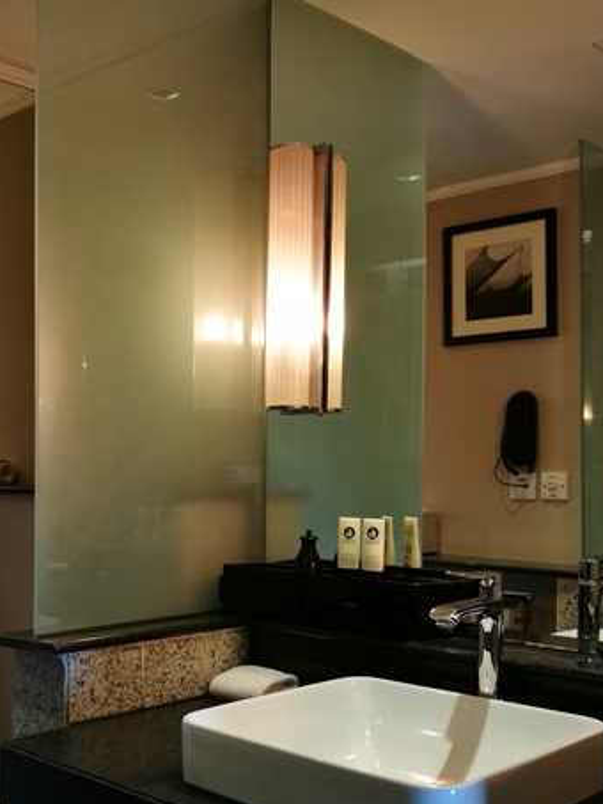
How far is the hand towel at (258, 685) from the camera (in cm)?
182.5
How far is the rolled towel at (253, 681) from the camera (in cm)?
182.5
